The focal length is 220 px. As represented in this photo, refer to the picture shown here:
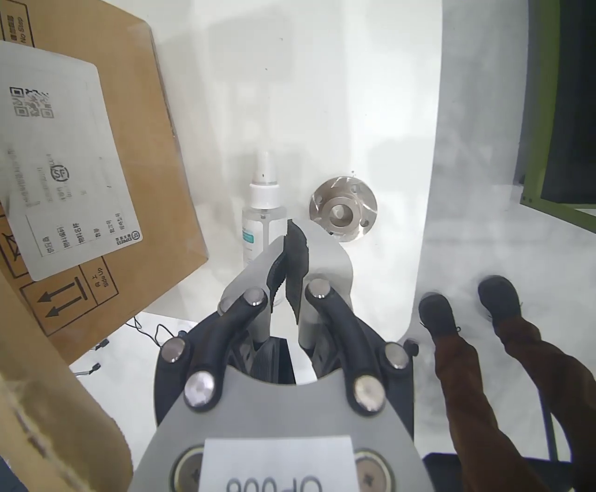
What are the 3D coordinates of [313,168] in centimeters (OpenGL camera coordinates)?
(1.9, 5.8, -18.9)

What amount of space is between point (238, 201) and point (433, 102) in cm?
17.9

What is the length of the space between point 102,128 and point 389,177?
0.22m

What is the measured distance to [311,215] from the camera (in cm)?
20.1

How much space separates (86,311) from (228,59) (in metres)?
0.22

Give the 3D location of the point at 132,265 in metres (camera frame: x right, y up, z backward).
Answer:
(-0.125, -0.023, -0.174)

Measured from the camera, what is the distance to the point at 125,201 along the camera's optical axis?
17.1 centimetres

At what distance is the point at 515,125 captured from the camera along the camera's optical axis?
1.911 ft

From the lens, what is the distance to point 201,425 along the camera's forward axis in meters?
0.05

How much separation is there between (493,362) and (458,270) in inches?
18.00

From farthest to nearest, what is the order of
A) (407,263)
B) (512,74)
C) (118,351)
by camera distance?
(118,351) → (512,74) → (407,263)

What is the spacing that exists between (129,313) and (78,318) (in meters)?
0.04

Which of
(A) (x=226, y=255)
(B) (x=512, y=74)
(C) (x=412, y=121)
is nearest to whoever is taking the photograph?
(C) (x=412, y=121)

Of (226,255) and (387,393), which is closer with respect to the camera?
(387,393)

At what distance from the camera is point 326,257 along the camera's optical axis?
10.1 cm

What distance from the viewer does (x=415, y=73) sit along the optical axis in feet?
0.47

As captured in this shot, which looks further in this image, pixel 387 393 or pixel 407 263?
pixel 407 263

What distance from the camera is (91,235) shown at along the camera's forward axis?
0.15 m

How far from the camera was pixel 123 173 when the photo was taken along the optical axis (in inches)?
6.68

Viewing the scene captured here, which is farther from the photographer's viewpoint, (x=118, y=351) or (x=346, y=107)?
(x=118, y=351)

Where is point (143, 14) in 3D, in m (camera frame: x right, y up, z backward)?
(-0.132, 0.200, -0.182)

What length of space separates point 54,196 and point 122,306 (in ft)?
0.28

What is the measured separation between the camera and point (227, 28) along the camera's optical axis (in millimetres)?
169
